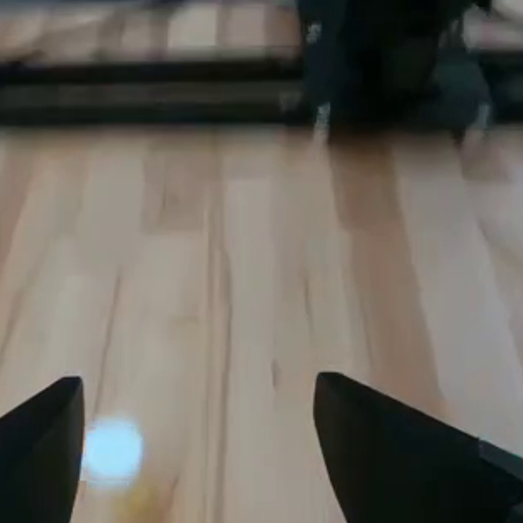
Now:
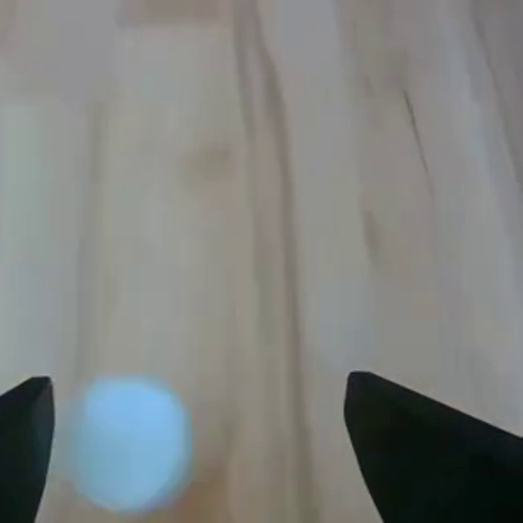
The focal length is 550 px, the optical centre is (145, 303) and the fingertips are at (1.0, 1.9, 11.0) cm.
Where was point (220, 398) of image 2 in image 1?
[175, 446]
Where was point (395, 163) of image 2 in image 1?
[295, 335]
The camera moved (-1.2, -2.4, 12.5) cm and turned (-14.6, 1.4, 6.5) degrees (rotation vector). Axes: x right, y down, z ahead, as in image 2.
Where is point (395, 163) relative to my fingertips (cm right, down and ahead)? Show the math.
Match in image 1: (295, 335)
Lens distortion: small
Without the rotation = (295, 335) rotated by (14.6, -1.4, -6.5) degrees = (278, 177)
Shift in x = 278 - 395 = -117 px
Pixels from centre = 278 - 145 = 133 px
Depth = (focal length * move right - pixels from centre * move ahead) / shift = (550 * (-1.2) - 133 * 12.5) / (-117) = (-660 - 1662.5) / (-117) = -2322.5 / (-117) = 19.9 cm
Right of the camera = (x - centre x) * depth / focal length = (395 - 145) * 19.9 / 550 = 9.0 cm
Down from the camera = (y - centre y) * depth / focal length = (163 - 303) * 19.9 / 550 = -5.1 cm
Offset = (right, down, depth) - fingertips = (9.0, -5.1, 19.9) - (1.0, 1.9, 11.0) = (8.0, -7.0, 8.9) cm
Between the fingers? no
